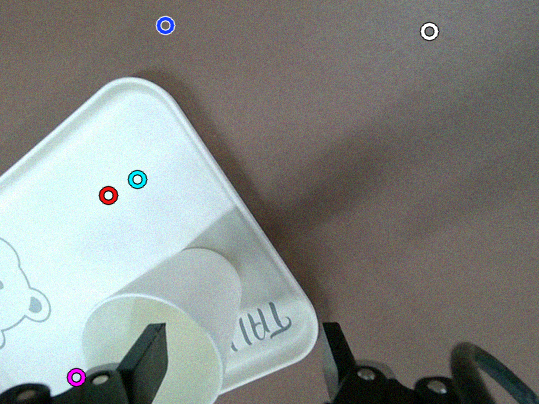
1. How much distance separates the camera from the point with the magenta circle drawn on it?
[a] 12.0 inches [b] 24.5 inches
a
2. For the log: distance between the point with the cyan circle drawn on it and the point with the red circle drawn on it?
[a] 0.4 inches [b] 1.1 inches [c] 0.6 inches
b
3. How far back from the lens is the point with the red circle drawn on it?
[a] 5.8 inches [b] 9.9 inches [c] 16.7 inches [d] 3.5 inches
b
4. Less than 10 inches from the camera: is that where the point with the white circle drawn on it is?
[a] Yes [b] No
a
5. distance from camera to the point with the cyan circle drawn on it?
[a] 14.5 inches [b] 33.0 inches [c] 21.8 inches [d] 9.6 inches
d
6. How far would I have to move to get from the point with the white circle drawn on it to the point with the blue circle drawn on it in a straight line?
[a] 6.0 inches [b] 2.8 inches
a
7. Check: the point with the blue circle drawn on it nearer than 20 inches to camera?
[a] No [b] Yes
b
